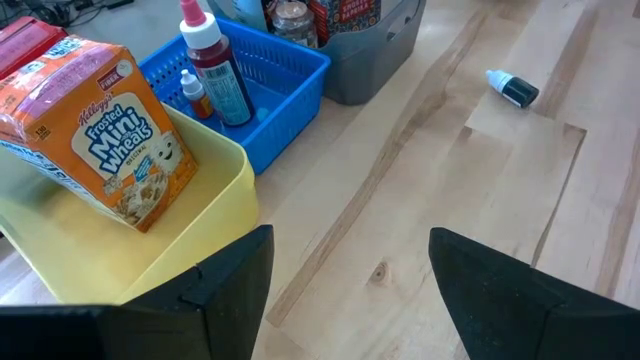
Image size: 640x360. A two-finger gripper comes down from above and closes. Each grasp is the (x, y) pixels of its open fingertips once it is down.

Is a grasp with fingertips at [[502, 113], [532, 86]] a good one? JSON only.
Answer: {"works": true}

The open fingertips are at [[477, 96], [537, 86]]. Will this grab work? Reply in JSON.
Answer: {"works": true}

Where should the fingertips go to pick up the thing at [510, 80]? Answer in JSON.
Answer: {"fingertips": [[484, 68], [531, 117]]}

